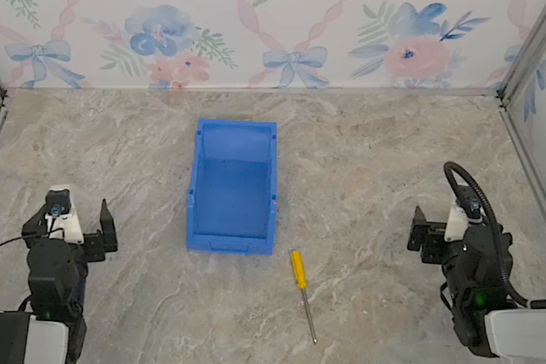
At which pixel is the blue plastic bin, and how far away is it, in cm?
(234, 186), 107.2 cm
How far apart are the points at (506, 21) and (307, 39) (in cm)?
40.7
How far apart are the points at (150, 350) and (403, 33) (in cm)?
81.2
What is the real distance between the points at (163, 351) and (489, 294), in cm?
49.6
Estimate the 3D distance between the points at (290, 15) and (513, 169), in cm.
55.3
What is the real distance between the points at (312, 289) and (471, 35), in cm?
64.7
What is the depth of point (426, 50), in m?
1.170
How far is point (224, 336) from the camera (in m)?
0.880
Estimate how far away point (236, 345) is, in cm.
87.3
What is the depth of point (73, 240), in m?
0.808
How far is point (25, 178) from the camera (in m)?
1.077
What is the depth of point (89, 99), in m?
1.208
